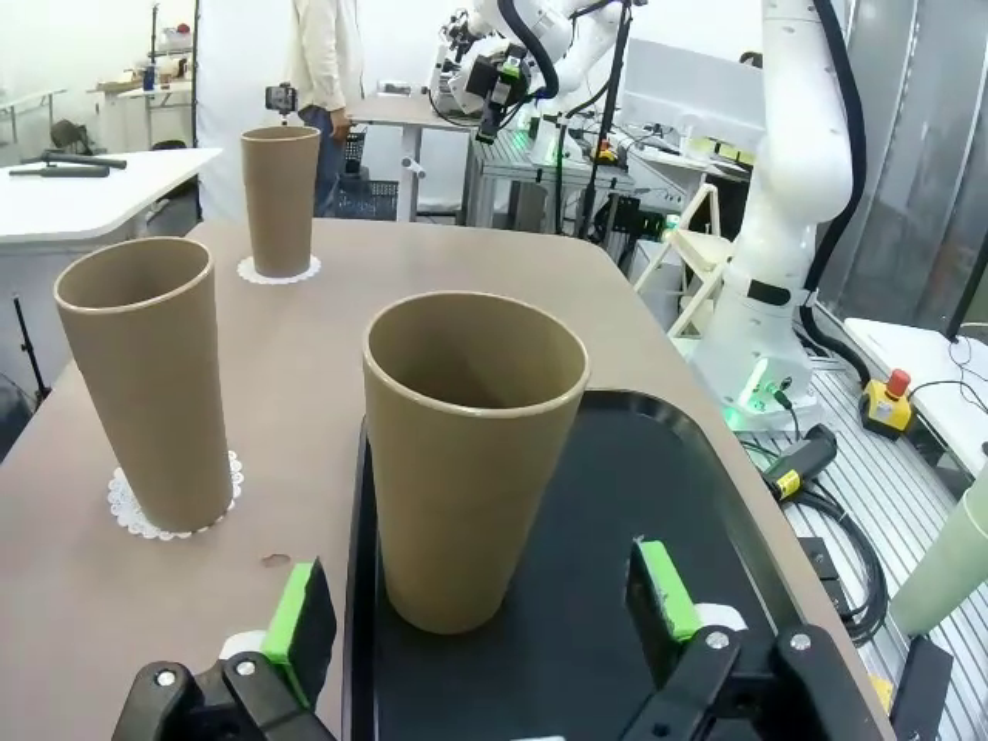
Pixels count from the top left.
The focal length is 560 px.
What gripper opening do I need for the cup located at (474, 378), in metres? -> Around 0.072 m
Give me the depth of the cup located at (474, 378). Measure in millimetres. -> Around 258 mm
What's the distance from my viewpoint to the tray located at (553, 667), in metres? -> Around 0.257 m
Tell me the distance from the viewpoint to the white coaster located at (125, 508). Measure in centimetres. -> Around 30.1 cm
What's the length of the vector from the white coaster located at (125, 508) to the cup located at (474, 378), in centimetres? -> Around 24.4 cm
